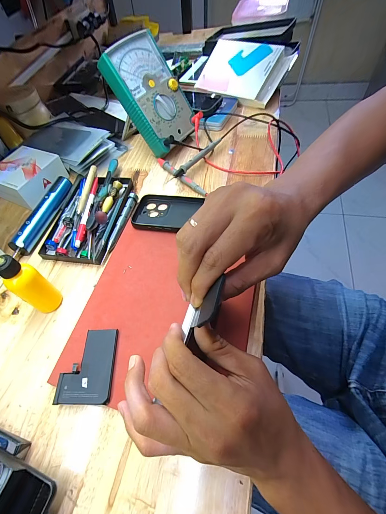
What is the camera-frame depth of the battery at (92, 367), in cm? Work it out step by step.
Edges: (90, 330), (90, 405)
True size parallel to the image plane ≈ 8.0 cm
Apparent size = 405 - 330 = 75 px
Focal length ≈ 240 px
Depth = focal length * true size / apparent size = 240 * 8.0 / 75 = 25.6 cm
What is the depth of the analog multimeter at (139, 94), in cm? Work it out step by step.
Edges: (119, 40), (178, 142)
True size parallel to the image plane ≈ 20.0 cm
Apparent size = sqrt((178 - 119)^2 + (142 - 40)^2) = 118 px
Depth = focal length * true size / apparent size = 240 * 20.0 / 118 = 40.7 cm
